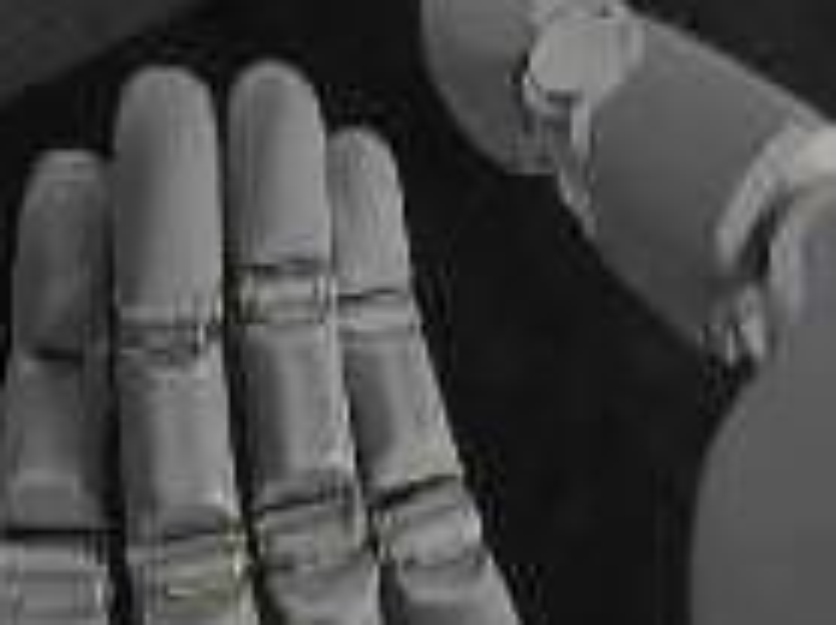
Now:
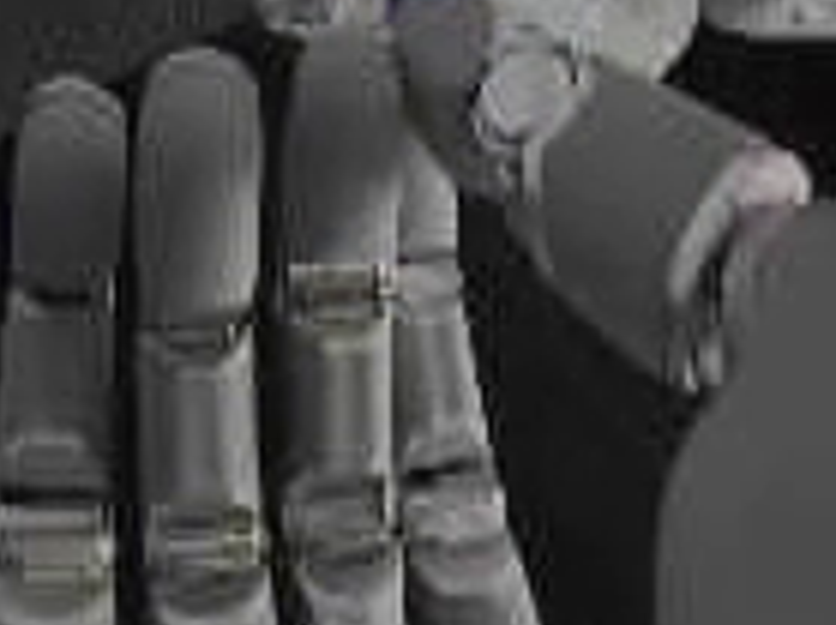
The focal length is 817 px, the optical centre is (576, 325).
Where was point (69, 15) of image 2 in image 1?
out of view
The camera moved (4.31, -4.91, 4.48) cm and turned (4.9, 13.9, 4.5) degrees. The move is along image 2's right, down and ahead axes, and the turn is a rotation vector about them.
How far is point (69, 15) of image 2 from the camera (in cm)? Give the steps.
In image 1: out of view, so can't triangulate
Estimated depth ≈ 34.9 cm
